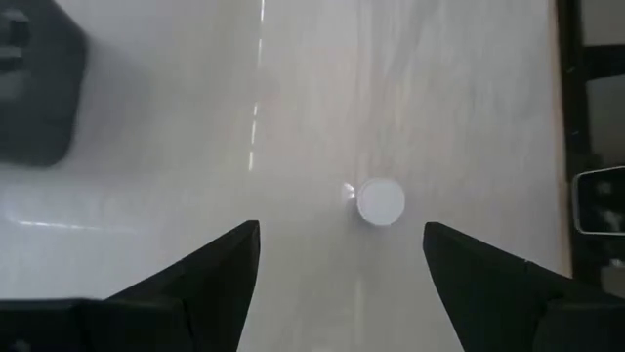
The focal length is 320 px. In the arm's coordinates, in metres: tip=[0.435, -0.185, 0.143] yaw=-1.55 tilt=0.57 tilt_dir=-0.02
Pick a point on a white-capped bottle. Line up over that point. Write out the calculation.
White-capped bottle: pixel (380, 201)
Spot straight below the gripper: (324, 243)
Gap right in the image ≈ 0.030 m
Gap up in the image ≈ 0.022 m
Image right, in the arm's axes = (cos(yaw), sin(yaw)) = (cos(-1.55), sin(-1.55)) = (0.021, -1.000)
Image up, in the arm's axes = (-sin(yaw), cos(yaw)) = (1.000, 0.021)
Move = gap right × image right + gap up × image up = 0.030 × (0.021, -1.000) + 0.022 × (1.000, 0.021) = (0.023, -0.030) m
New position = tip + move = (0.435, -0.185) + (0.023, -0.030) = (0.458, -0.215) m
Distance to move = √(0.023² + (-0.030)²) = 0.038 m
Lined up before moving (within 0.02 m)? 0.038 ≥ 0.02, so no
